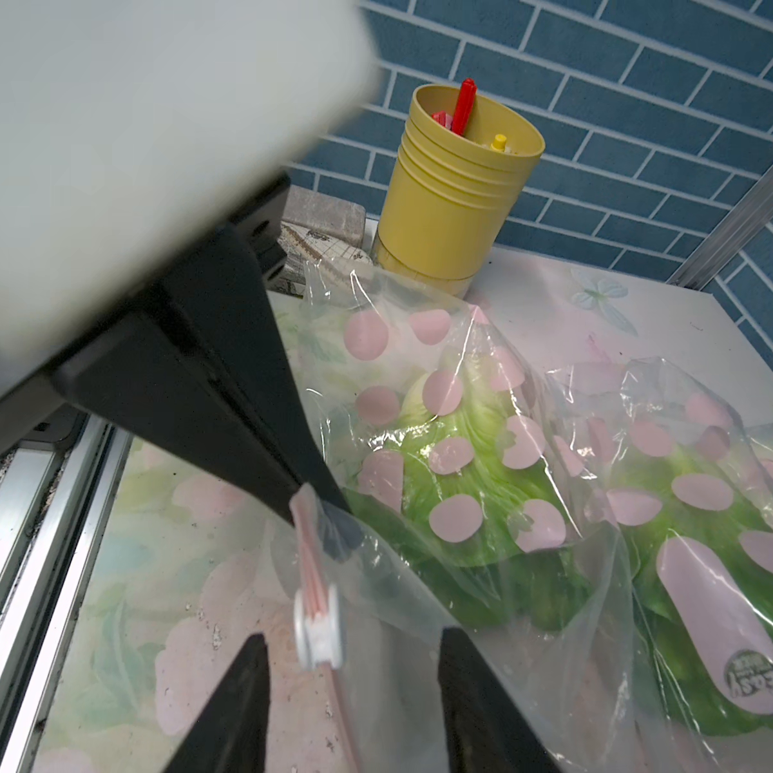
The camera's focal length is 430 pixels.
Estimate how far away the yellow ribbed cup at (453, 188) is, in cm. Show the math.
Actual size ≈ 10.5 cm
Opposite edges: (394, 167), (509, 209)
Size in pixels = √((509 − 394)² + (209 − 167)²) = 122 px
Depth = focal length × actual size / size in pixels = 430 × 10.5 / 122 = 37.0 cm
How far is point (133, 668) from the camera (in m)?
0.23
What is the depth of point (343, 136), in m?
0.52
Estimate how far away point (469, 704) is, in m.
0.07
